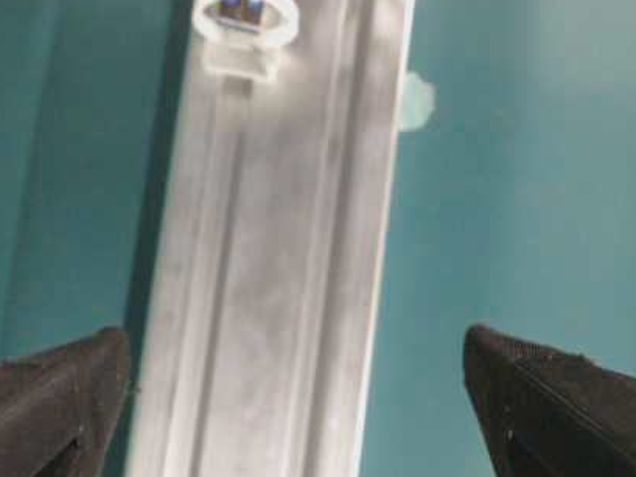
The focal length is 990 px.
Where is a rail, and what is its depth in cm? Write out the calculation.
Location: (265, 401)
Opposite edges: (154, 272), (378, 298)
Apparent size = √((378 - 154)² + (298 - 272)²) = 226 px
Actual size ≈ 5.9 cm
Depth = focal length × actual size / apparent size = 990 × 5.9 / 226 = 25.8 cm
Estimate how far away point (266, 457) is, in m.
0.257
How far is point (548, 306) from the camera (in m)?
0.294
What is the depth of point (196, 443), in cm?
25.5
